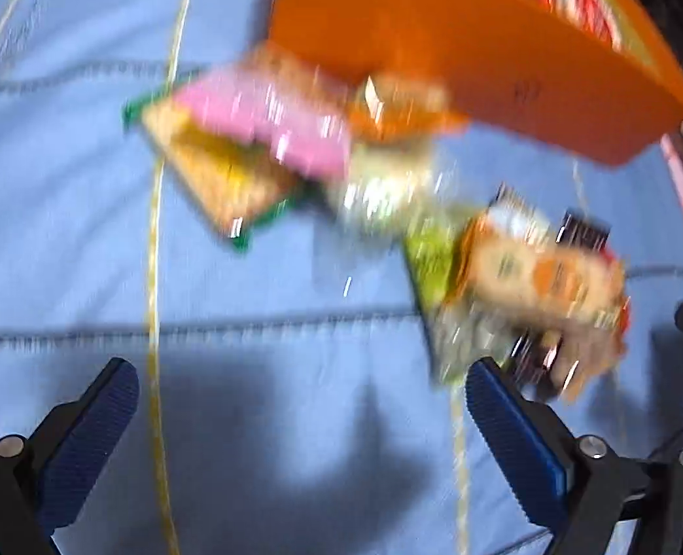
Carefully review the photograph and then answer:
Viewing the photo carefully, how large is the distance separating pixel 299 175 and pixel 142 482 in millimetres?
170

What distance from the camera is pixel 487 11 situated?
16.3 centimetres

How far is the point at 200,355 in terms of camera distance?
178mm

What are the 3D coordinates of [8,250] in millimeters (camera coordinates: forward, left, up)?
(157, 172, 11)

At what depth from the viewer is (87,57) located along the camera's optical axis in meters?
0.192

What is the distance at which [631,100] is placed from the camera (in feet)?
0.697

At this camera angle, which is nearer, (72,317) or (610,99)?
(72,317)

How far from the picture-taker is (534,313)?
7.24 inches

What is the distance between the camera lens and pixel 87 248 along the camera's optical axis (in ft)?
0.564

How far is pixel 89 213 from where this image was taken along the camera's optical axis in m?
0.176

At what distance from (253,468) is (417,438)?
8.5cm

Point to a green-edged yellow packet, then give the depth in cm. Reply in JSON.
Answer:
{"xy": [228, 180], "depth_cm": 18.4}

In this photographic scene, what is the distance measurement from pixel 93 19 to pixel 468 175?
0.931 feet

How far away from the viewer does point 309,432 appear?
0.606 feet

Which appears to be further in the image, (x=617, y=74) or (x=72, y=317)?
(x=617, y=74)

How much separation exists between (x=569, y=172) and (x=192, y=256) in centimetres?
29.2

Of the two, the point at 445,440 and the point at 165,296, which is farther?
the point at 445,440

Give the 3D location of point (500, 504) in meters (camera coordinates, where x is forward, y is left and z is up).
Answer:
(0.205, -0.100, -0.139)
